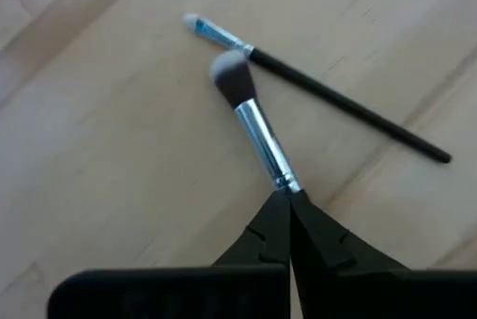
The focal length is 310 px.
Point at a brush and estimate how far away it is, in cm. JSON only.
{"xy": [201, 26], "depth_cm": 14.5}
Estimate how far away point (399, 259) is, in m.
0.140
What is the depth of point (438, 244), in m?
0.140
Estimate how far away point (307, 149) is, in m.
0.143
